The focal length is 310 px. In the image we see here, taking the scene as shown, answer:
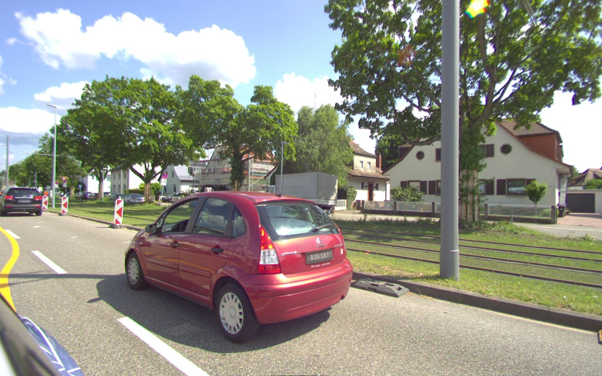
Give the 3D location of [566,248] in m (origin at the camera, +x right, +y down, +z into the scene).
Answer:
(7.62, 1.69, 8.83)

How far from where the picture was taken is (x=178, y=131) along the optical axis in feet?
126

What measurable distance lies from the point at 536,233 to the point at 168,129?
32.7 meters

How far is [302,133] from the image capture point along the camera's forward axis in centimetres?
3231

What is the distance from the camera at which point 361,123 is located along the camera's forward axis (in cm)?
1897

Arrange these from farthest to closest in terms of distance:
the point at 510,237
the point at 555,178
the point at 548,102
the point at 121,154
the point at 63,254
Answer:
the point at 121,154 > the point at 555,178 > the point at 548,102 > the point at 510,237 > the point at 63,254

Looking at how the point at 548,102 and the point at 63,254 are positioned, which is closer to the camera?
the point at 63,254

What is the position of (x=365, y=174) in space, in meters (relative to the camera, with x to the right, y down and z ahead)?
(7.90, -1.38, 35.94)

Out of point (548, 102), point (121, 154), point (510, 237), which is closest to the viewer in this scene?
point (510, 237)

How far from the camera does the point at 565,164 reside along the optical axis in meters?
21.7

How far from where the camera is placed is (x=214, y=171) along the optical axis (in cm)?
4883

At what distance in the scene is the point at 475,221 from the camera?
13.1 meters

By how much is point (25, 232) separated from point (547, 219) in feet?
80.9

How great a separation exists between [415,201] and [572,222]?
31.4 feet

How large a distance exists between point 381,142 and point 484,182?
33.8 metres

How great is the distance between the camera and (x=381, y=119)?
62.2 feet

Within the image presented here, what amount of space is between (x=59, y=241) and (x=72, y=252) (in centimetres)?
228

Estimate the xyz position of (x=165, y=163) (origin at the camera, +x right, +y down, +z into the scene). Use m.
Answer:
(-15.46, -2.70, 36.93)

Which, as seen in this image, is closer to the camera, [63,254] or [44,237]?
[63,254]

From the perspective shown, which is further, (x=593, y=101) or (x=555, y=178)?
(x=555, y=178)

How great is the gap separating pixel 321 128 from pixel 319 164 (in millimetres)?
3666

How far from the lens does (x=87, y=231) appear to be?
39.7 feet

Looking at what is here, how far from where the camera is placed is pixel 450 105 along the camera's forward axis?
5222 mm
